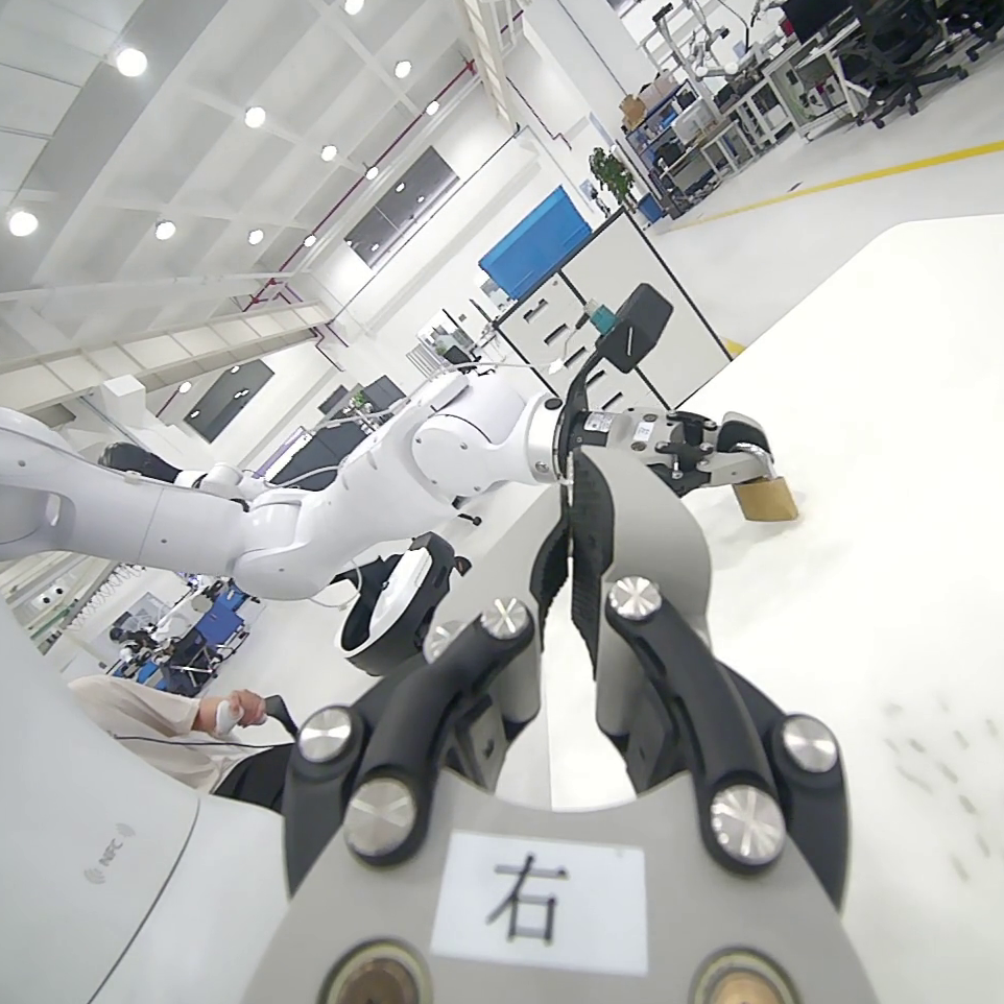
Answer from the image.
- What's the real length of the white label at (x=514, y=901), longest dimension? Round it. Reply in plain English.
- It's about 2 centimeters long.
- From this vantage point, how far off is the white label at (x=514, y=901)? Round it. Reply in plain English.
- It's roughly 5 centimeters from the lens.
